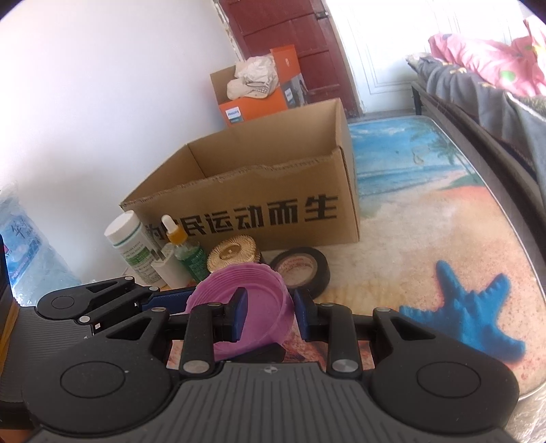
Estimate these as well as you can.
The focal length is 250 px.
measured depth of the spot at (90, 223) ... 75.9 cm
measured depth of the spot at (318, 53) ... 158.4 cm
measured depth of the spot at (380, 104) ... 172.8 cm
measured depth of the spot at (357, 28) ... 134.9 cm
measured depth of the spot at (120, 93) ... 84.6 cm
measured depth of the spot at (235, 210) ... 27.0 cm
distance the spot at (235, 210) to the spot at (362, 390) ... 23.8 cm
the spot at (362, 390) observed depth ... 4.7 cm
